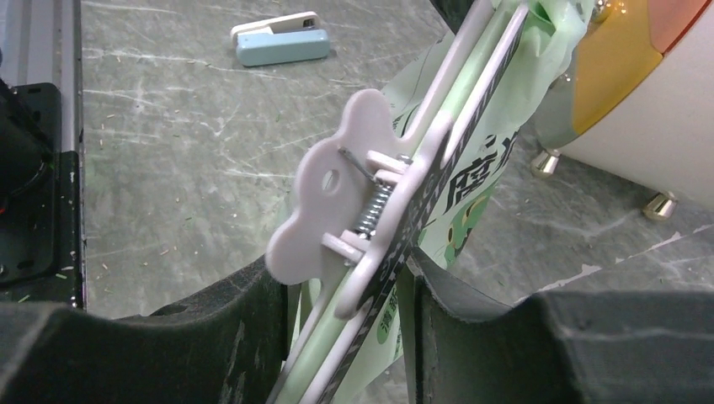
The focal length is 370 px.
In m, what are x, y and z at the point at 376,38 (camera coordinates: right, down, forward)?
(0.017, -0.206, 0.463)

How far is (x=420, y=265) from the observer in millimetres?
108

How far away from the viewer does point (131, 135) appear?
348 millimetres

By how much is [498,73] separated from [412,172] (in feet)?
0.14

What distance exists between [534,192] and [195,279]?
1.092ft

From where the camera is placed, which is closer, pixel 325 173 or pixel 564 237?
pixel 325 173

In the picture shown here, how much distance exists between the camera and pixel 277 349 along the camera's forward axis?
112 millimetres

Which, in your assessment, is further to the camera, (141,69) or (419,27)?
(419,27)

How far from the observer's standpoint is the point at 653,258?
35.9 centimetres

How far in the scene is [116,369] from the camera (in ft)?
0.15

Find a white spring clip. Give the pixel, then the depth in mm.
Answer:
(329, 203), 80 mm

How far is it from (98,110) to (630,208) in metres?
0.56

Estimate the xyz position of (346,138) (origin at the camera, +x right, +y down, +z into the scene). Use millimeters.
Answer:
(-4, -13, 77)

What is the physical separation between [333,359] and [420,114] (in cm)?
6.6

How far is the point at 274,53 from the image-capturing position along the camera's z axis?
40.4 centimetres

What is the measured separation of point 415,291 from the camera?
102mm

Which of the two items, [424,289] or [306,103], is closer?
[424,289]

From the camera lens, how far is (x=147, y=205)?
0.32 meters
